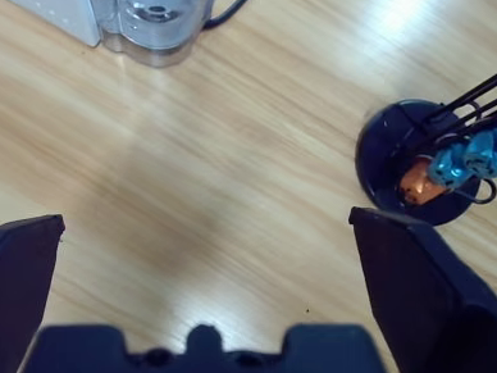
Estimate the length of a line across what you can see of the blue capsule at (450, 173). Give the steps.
Real size ~ 2.8 cm
Edge pixels: (443, 149), (454, 188)
Size in the image = sqrt((454 - 443)**2 + (188 - 149)**2) = 41 px
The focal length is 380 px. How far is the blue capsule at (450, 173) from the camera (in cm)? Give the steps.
Distance = focal length * real size / size in the image = 380 * 2.8 / 41 = 26.0 cm
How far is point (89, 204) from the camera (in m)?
0.30
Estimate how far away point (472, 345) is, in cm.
7.4
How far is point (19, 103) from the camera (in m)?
0.30
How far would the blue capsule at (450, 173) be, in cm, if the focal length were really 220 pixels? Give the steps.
Distance = focal length * real size / size in the image = 220 * 2.8 / 41 = 15.0 cm
